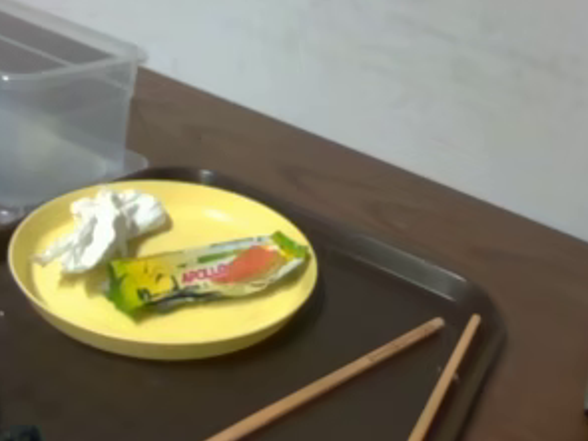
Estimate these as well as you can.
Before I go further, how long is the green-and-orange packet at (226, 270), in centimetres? It's 12.7 cm long.
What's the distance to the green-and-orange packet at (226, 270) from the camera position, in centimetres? That's 42.0 cm.
